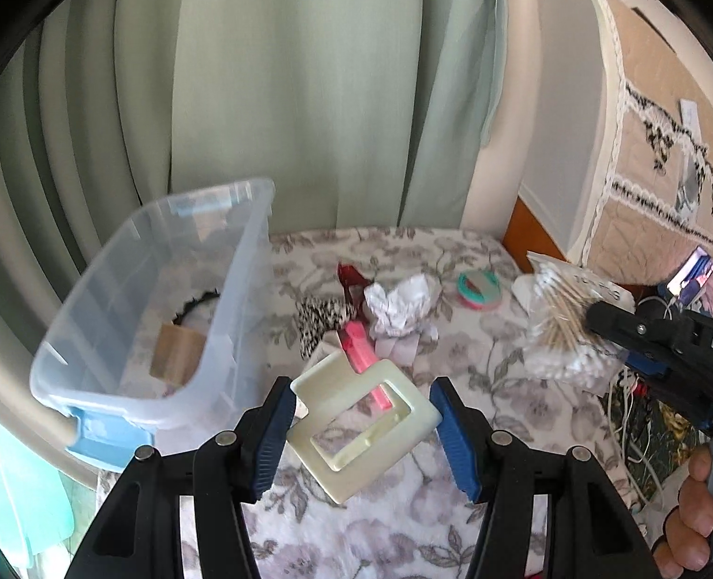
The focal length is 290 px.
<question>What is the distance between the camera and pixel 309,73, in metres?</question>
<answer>0.303 m.</answer>
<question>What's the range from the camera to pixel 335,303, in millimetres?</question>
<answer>302 mm.</answer>
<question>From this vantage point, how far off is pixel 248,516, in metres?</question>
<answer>0.187 m.</answer>
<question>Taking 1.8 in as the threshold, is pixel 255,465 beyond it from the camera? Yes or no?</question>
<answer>Yes.</answer>
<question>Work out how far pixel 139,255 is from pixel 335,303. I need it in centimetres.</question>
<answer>27.1 cm.</answer>
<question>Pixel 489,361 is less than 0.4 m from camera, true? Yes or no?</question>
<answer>Yes.</answer>
